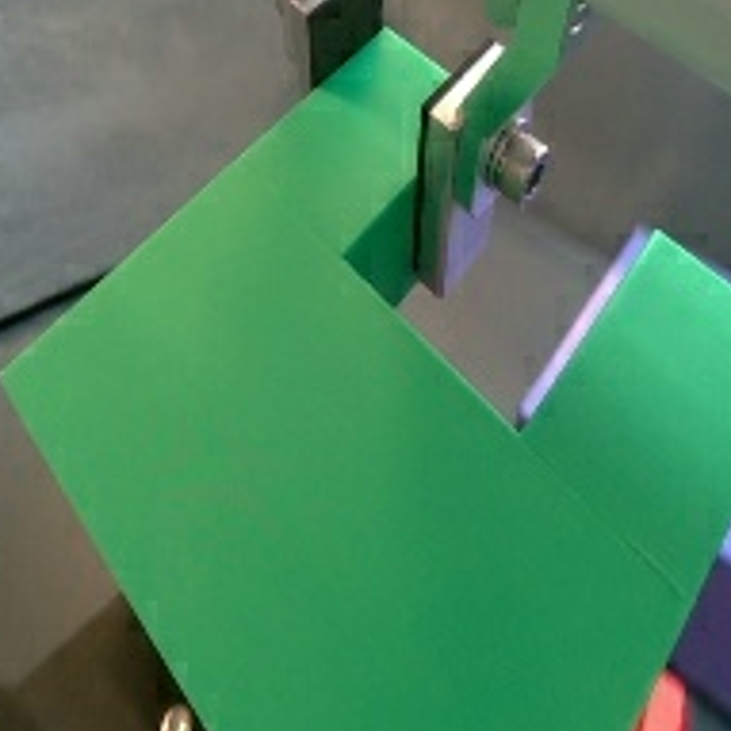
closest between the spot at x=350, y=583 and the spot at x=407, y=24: the spot at x=350, y=583
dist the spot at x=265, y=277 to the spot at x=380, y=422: 3.1 cm
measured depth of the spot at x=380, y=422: 10.0 cm
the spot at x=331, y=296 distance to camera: 10.9 cm
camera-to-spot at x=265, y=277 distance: 11.1 cm
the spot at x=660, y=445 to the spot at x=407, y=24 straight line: 54.1 cm
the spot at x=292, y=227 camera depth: 11.5 cm
